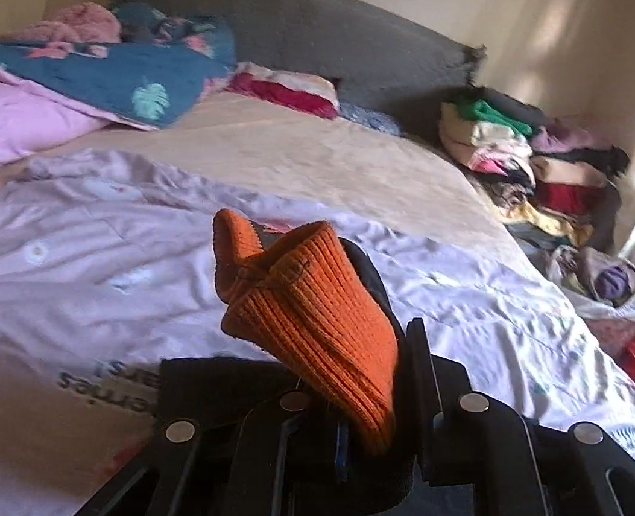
<question>So how far away from us is the spot at pixel (277, 288) in this picture?</question>
<answer>Around 78 millimetres.</answer>
<question>Distance from the spot at pixel (462, 207) to the spot at pixel (433, 381)?</question>
<answer>Around 1092 millimetres.</answer>
<question>From where the camera stands, is the spot at pixel (389, 187) or the spot at pixel (364, 149) closer?</question>
<answer>The spot at pixel (389, 187).</answer>
<question>The spot at pixel (573, 248) is how far from the camera?</question>
<answer>Around 1526 millimetres.</answer>
<question>Looking at this photo, what's the depth of the spot at pixel (433, 381)?</question>
<answer>Around 82 millimetres.</answer>
